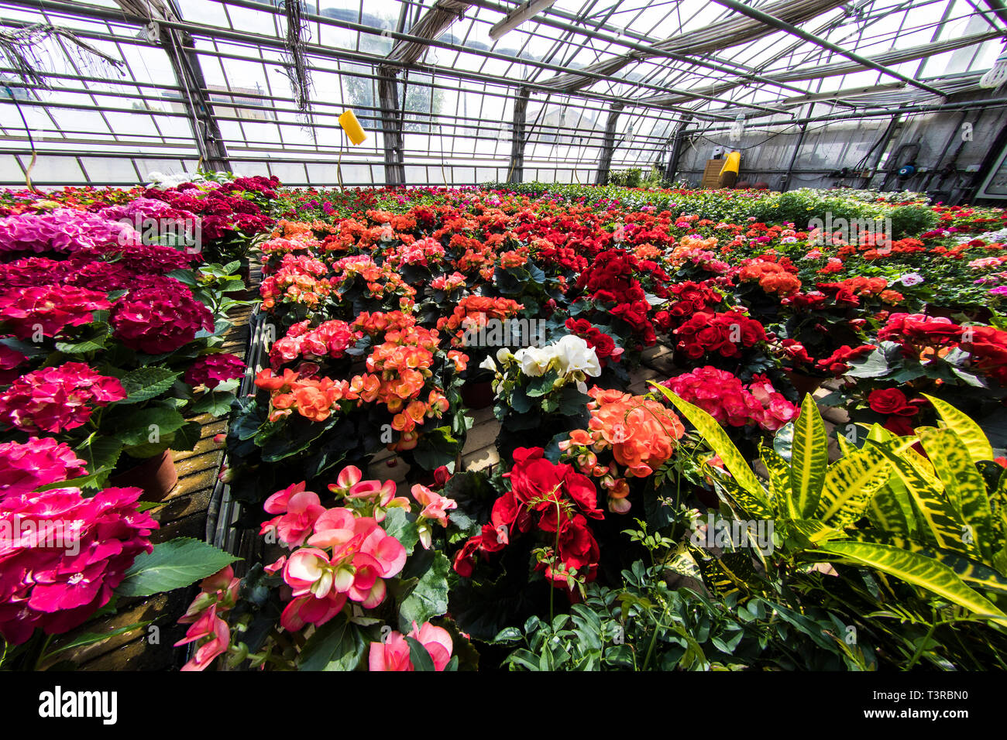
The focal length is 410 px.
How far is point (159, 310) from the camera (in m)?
0.710
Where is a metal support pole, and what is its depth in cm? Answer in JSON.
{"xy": [195, 97], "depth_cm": 406.9}
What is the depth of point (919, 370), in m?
0.739
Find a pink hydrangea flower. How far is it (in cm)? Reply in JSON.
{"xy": [159, 319], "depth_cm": 70.4}
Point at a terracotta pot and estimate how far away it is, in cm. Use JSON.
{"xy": [150, 476], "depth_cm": 66.2}
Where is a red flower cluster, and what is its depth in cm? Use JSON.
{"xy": [553, 519], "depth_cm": 46.0}
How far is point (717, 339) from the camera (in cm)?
93.1
